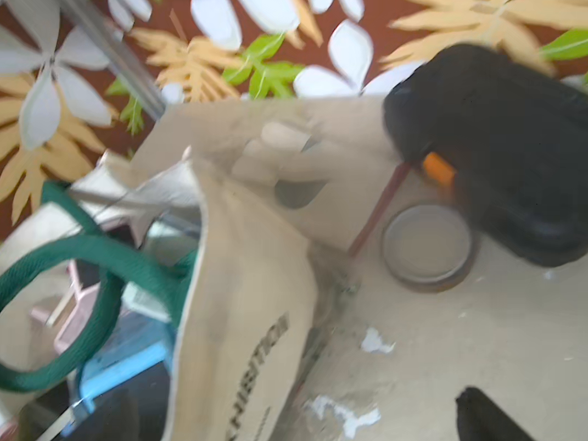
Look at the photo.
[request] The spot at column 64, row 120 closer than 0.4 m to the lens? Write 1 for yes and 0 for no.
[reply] 0
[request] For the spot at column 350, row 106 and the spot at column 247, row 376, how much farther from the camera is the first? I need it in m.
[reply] 0.336 m
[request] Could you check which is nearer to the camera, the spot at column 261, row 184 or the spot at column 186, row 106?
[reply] The spot at column 261, row 184
